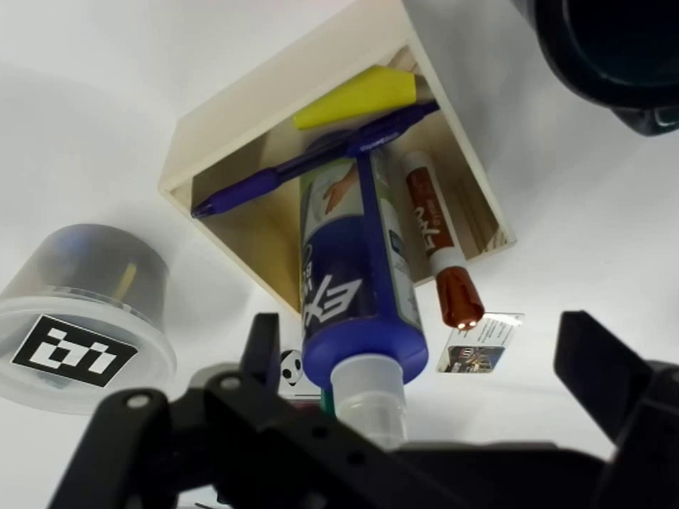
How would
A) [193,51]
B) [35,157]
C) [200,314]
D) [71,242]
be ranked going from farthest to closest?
[200,314]
[71,242]
[35,157]
[193,51]

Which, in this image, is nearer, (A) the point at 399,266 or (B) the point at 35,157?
(A) the point at 399,266

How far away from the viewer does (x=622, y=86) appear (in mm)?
182

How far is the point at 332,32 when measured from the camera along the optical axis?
0.23 m

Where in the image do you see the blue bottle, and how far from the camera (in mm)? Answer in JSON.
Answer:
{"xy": [361, 283], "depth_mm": 206}

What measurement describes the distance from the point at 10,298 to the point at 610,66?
28.6 cm

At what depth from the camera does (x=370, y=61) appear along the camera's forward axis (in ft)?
0.66

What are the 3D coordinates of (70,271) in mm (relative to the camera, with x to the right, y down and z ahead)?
(-151, 10, 287)

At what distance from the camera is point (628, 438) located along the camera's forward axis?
90mm

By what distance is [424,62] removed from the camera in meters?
0.20

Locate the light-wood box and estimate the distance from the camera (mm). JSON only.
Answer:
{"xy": [283, 92], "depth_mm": 222}

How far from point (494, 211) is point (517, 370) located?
10.25 inches

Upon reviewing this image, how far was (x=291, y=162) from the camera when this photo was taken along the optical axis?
25.6cm

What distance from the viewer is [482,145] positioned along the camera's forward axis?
30.2 cm

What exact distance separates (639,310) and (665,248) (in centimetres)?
7.0

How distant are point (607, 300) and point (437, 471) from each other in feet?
1.23

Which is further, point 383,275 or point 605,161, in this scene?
point 605,161

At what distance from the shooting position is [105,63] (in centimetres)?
25.3

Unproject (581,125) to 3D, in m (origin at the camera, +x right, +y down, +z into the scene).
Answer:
(0.135, -0.072, 0.297)
